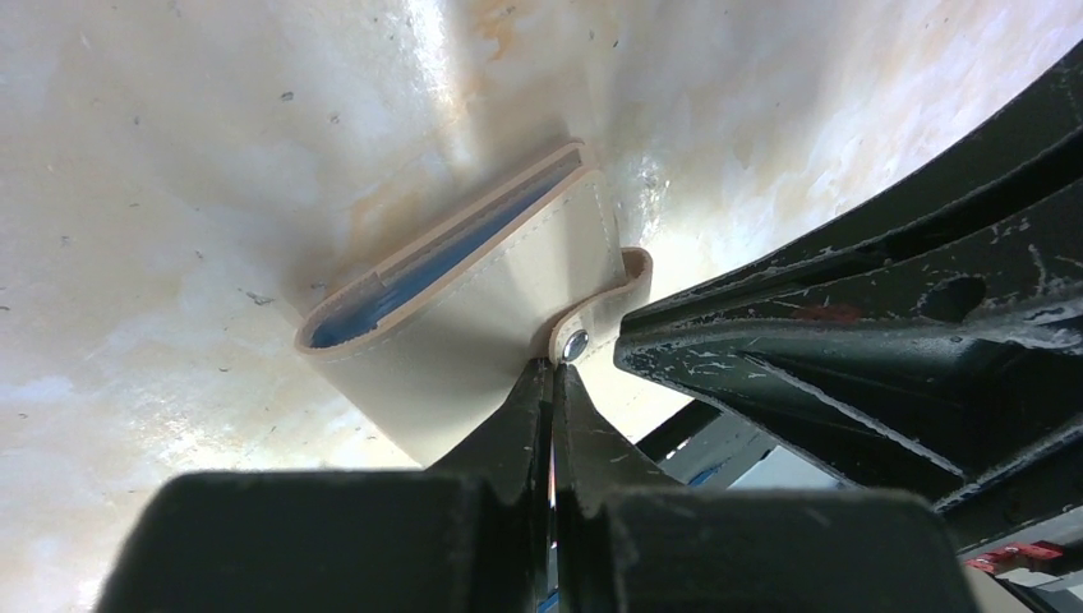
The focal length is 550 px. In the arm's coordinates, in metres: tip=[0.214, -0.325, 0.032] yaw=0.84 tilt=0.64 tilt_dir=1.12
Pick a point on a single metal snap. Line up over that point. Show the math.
Single metal snap: at (575, 342)
Where the gripper would land: (510, 336)
Offset right in the picture ≈ 0.008 m
Offset up in the picture ≈ 0.009 m
Picture right, in the arm's axes = (cos(yaw), sin(yaw)) = (cos(0.84), sin(0.84)) = (0.667, 0.745)
Picture up, in the arm's axes = (-sin(yaw), cos(yaw)) = (-0.745, 0.667)
Move = offset right × picture right + offset up × picture up = 0.008 × (0.667, 0.745) + 0.009 × (-0.745, 0.667) = (-0.001, 0.012) m
Target = tip + move = (0.214, -0.325) + (-0.001, 0.012) = (0.213, -0.313) m
Distance to move = √((-0.001)² + 0.012²) = 0.012 m
Lined up to begin with (within 0.02 m)? 0.012 < 0.02, so yes
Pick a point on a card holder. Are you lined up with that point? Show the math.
Card holder: at (485, 307)
Where the gripper would land: (510, 336)
Offset right in the picture ≈ -0.017 m
Offset up in the picture ≈ 0.032 m
Picture right, in the arm's axes = (cos(yaw), sin(yaw)) = (cos(0.84), sin(0.84)) = (0.667, 0.745)
Picture up, in the arm's axes = (-sin(yaw), cos(yaw)) = (-0.745, 0.667)
Move = offset right × picture right + offset up × picture up = -0.017 × (0.667, 0.745) + 0.032 × (-0.745, 0.667) = (-0.035, 0.009) m
Target = tip + move = (0.214, -0.325) + (-0.035, 0.009) = (0.179, -0.316) m
Distance to move = √((-0.035)² + 0.009²) = 0.036 m
Lined up (within 0.02 m)? 0.036 ≥ 0.02, so no
